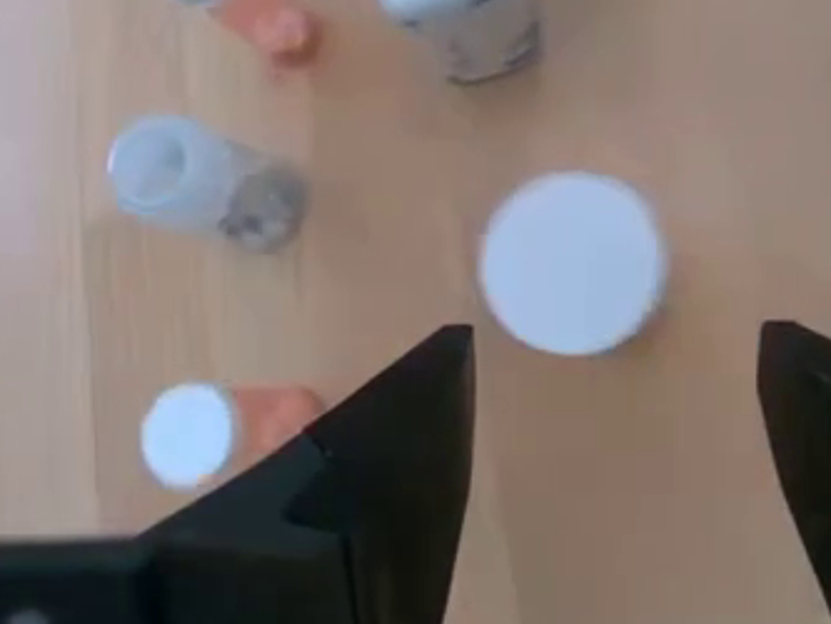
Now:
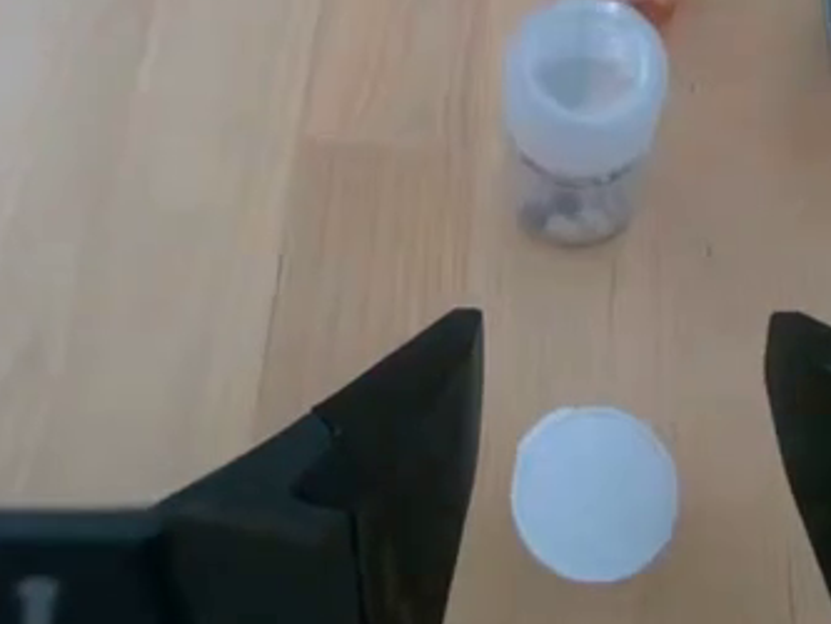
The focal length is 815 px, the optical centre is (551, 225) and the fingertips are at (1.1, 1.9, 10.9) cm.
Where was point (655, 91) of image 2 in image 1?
[206, 165]
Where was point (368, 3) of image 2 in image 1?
[106, 105]
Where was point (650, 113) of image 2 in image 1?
[211, 179]
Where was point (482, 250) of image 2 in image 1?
[212, 270]
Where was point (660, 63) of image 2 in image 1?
[208, 144]
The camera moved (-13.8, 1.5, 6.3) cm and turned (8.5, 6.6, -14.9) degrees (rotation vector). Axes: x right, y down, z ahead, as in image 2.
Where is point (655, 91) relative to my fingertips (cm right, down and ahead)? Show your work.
Match in image 1: (206, 165)
Lens distortion: small
With the camera's turn undone = (206, 165) rotated by (-8.5, -6.6, 14.9) degrees = (107, 181)
Disparity in x = 107 - 655 = -548 px
Pixels from centre = 107 - 551 = -444 px
Depth = (focal length * move right - pixels from centre * move ahead) / disparity = (815 * (-13.8) - (-444) * 6.3) / (-548) = (-11247 - (-2797.2)) / (-548) = -8449.8 / (-548) = 15.4 cm
Right of the camera = (x - centre x) * depth / focal length = (655 - 551) * 15.4 / 815 = 2.0 cm
Down from the camera = (y - centre y) * depth / focal length = (91 - 225) * 15.4 / 815 = -2.5 cm
From the fingertips = (right, down, depth) - fingertips = (2.0, -2.5, 15.4) - (1.1, 1.9, 10.9) = (0.9, -4.4, 4.5) cm
If I closed now, would that point be between the fingertips? no
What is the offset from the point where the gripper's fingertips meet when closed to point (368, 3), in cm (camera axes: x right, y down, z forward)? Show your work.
Match in image 1: (106, 105)
Lens distortion: small
With the camera's turn undone = (106, 105) rotated by (-8.5, -6.6, 14.9) degrees = (22, 94)
Disparity in x = 22 - 368 = -346 px
Pixels from centre = 22 - 551 = -529 px
Depth = (focal length * move right - pixels from centre * move ahead) / disparity = (815 * (-13.8) - (-529) * 6.3) / (-346) = (-11247 - (-3332.7)) / (-346) = -7914.3 / (-346) = 22.9 cm
Right of the camera = (x - centre x) * depth / focal length = (368 - 551) * 22.9 / 815 = -5.1 cm
Down from the camera = (y - centre y) * depth / focal length = (3 - 225) * 22.9 / 815 = -6.2 cm
From the fingertips = (right, down, depth) - fingertips = (-5.1, -6.2, 22.9) - (1.1, 1.9, 10.9) = (-6.2, -8.1, 12.0) cm
If I closed now, would that point be between the fingertips? no
